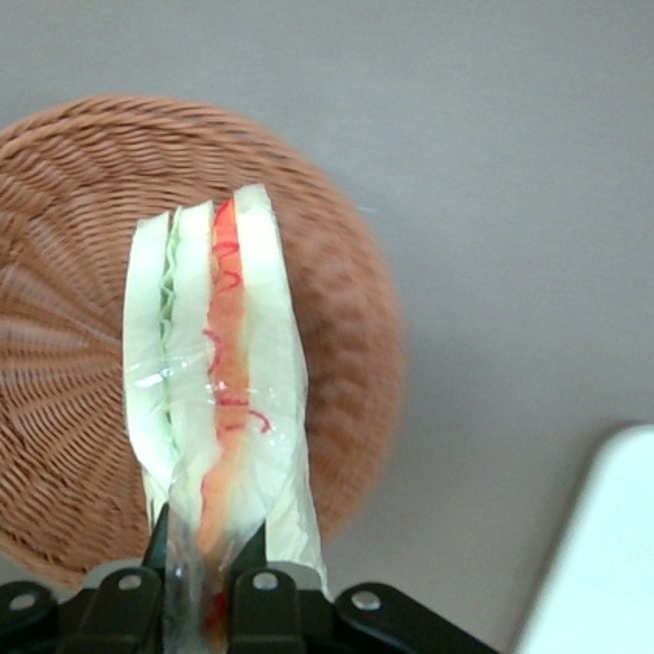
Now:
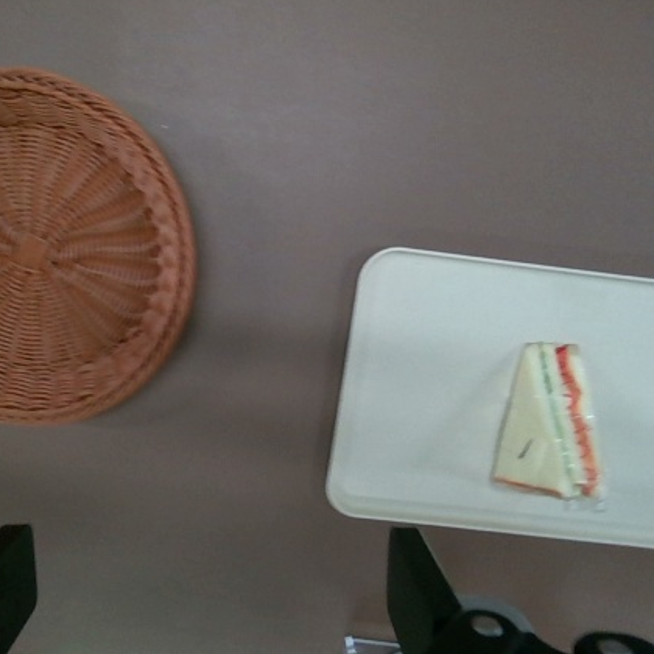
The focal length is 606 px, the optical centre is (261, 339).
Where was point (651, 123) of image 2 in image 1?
out of view
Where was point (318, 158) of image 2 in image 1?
[574, 287]
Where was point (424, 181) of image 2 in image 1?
out of view
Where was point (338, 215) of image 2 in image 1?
[584, 370]
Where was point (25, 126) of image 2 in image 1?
[173, 181]
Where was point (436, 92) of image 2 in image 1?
out of view
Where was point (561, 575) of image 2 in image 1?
out of view
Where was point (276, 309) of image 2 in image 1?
[468, 480]
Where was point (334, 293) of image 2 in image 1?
[553, 472]
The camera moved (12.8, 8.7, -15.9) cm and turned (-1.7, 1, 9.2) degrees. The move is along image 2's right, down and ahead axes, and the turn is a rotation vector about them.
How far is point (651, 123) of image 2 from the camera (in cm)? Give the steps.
In image 1: out of view, so can't triangulate
Depth: about 52.5 cm
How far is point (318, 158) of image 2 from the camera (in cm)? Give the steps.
In image 1: (574, 287)
Lens distortion: small
Corrected for the turn = (574, 287) rotated by (1.7, -1, -9.2) degrees = (548, 221)
Disparity in x = 548 - 318 = 230 px
Pixels from centre = 548 - 261 = 287 px
Depth = (focal length * move right - pixels from centre * move ahead) / disparity = (606 * 12.8 - 287 * (-15.9)) / 230 = (7756.8 - (-4563.3)) / 230 = 12320.1 / 230 = 53.6 cm
